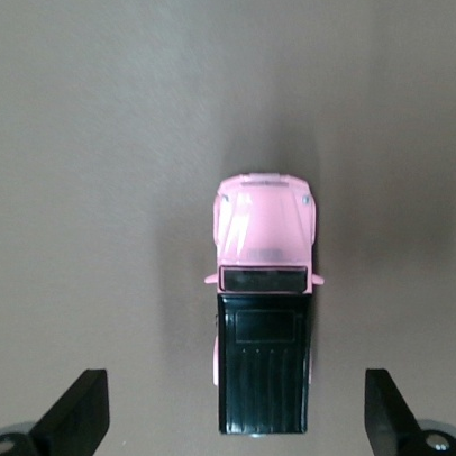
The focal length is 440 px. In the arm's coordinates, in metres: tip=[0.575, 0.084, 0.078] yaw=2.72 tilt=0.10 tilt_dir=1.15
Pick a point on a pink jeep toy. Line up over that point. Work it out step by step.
Pink jeep toy: at (265, 212)
Going straight down, the gripper lands at: (242, 338)
Gap right in the image ≈ 0.012 m
Gap up in the image ≈ 0.056 m
Image right, in the arm's axes = (cos(yaw), sin(yaw)) = (cos(2.72), sin(2.72)) = (-0.912, 0.409)
Image up, in the arm's axes = (-sin(yaw), cos(yaw)) = (-0.409, -0.912)
Move = gap right × image right + gap up × image up = 0.012 × (-0.912, 0.409) + 0.056 × (-0.409, -0.912) = (-0.034, -0.046) m
Target = tip + move = (0.575, 0.084) + (-0.034, -0.046) = (0.541, 0.038) m
Length of the move = √((-0.034)² + (-0.046)²) = 0.057 m
Lined up before moving (within 0.02 m)? 0.057 ≥ 0.02, so no
